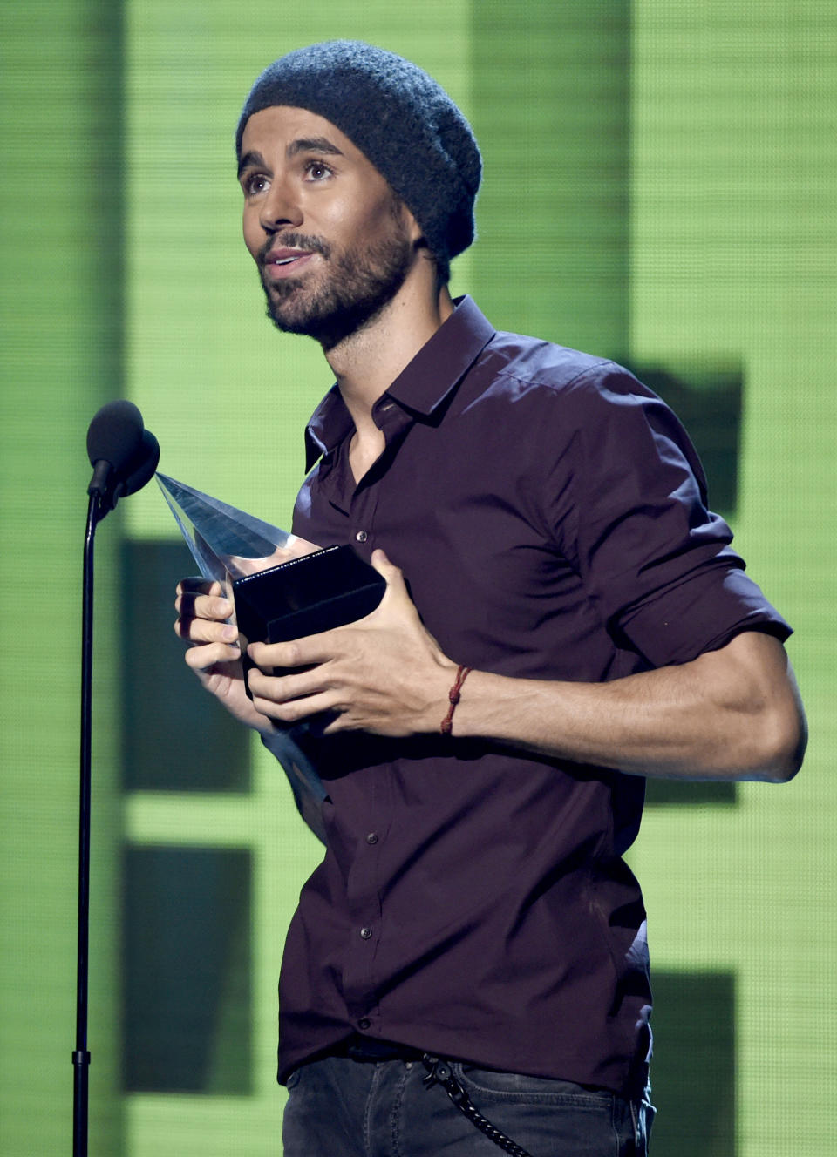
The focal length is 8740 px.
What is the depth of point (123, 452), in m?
7.09
